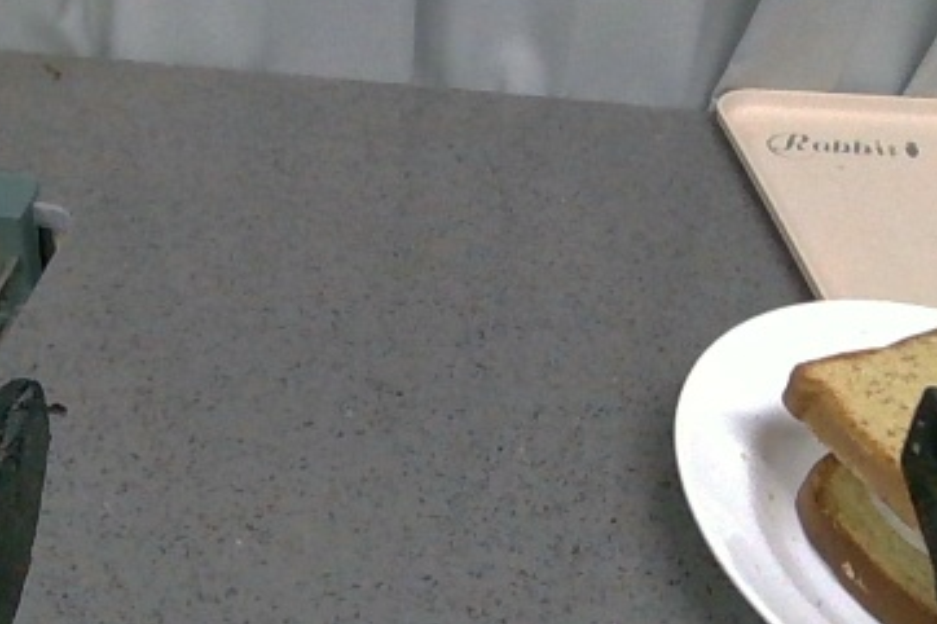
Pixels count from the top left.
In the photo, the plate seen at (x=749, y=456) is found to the right of the gripper.
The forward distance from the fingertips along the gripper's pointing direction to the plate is 0.225 m.
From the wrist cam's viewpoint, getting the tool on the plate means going down.
